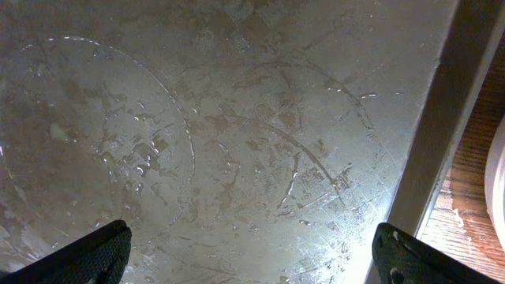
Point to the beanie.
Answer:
I can't spot any beanie.
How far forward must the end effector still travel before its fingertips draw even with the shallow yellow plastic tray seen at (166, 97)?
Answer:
I don't see a shallow yellow plastic tray.
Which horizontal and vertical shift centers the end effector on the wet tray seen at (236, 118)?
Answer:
left by 0.009 m, up by 0.020 m
